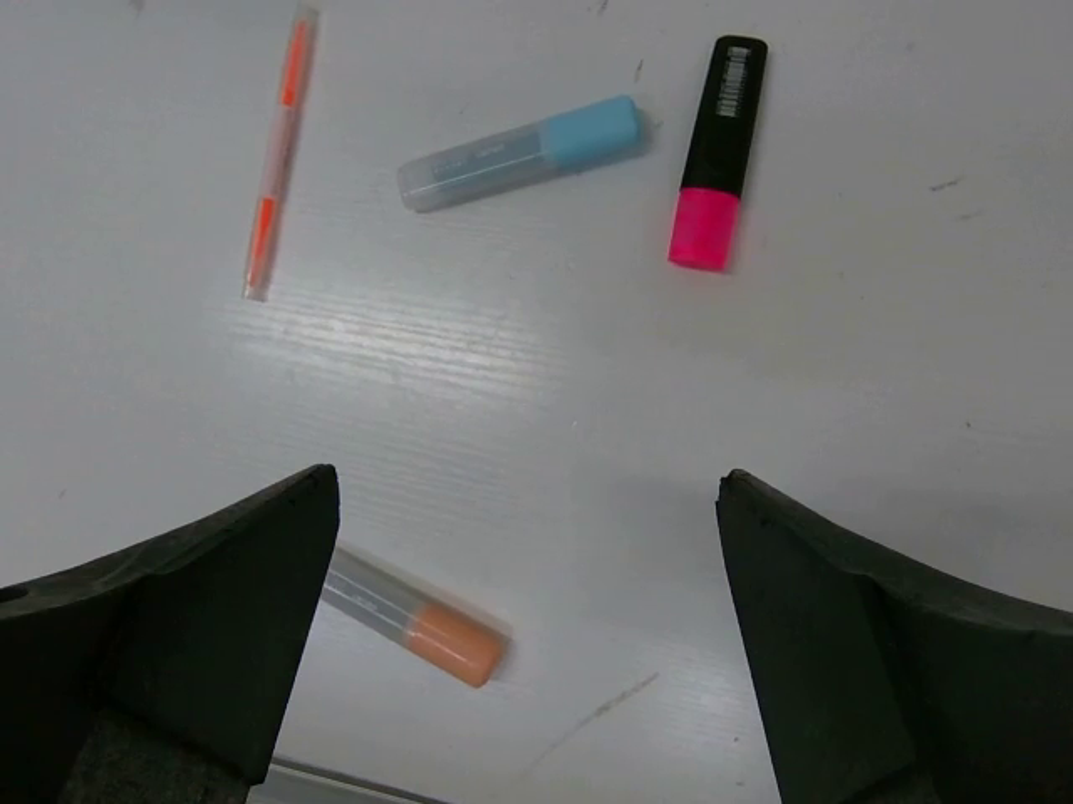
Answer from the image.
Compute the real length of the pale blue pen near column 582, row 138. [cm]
11.9 cm
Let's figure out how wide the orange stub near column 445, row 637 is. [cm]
2.6 cm
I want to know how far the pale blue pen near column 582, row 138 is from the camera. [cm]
29.9 cm
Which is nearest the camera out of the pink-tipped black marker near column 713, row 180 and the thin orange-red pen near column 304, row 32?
The pink-tipped black marker
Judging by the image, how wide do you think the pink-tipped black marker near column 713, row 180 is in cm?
2.5 cm
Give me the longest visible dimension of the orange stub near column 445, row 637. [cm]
4.5 cm
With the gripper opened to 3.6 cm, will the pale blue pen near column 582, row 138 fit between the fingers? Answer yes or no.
Yes
